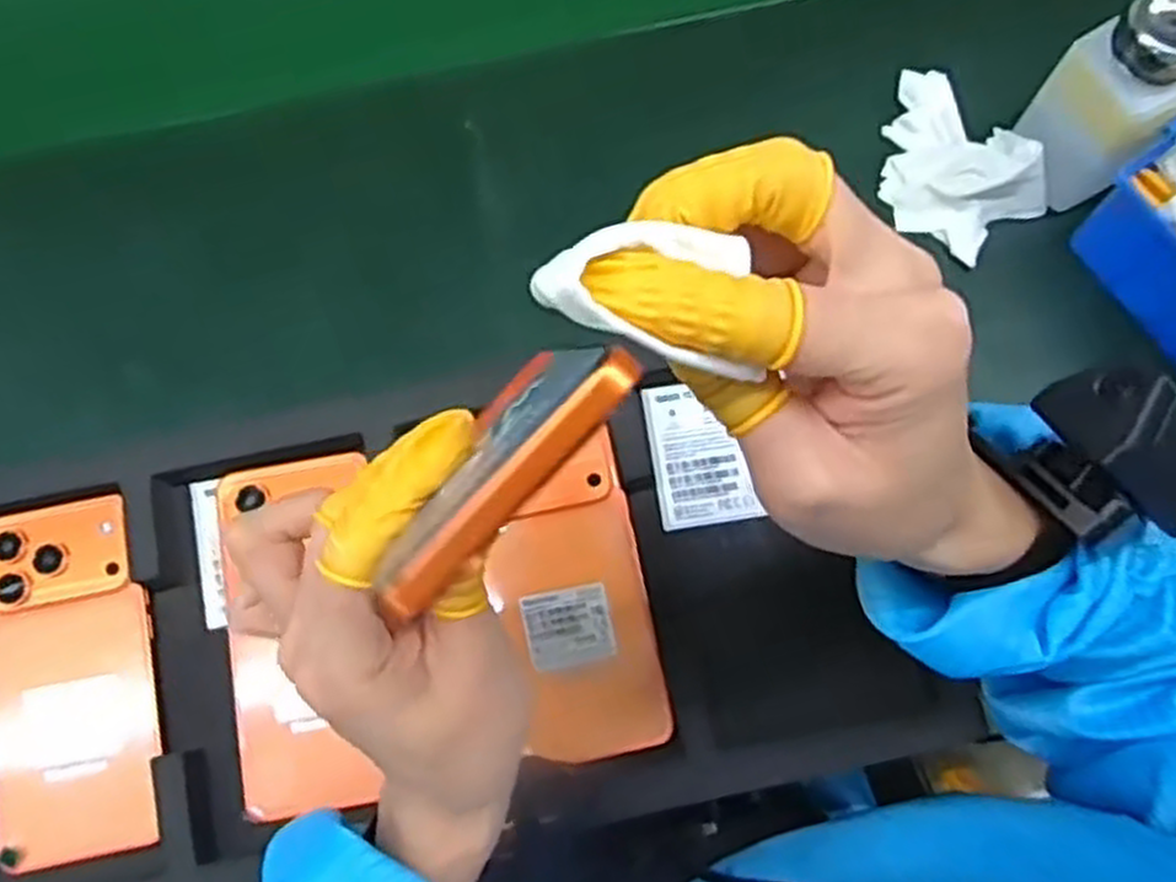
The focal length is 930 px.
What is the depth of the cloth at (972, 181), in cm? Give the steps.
Edge pixels: (949, 79), (950, 254)
Actual size ≈ 9.0 cm
Size in the image = √((950 − 949)² + (254 − 79)²) = 175 px
Depth = focal length × actual size / size in the image = 930 × 9.0 / 175 = 47.8 cm
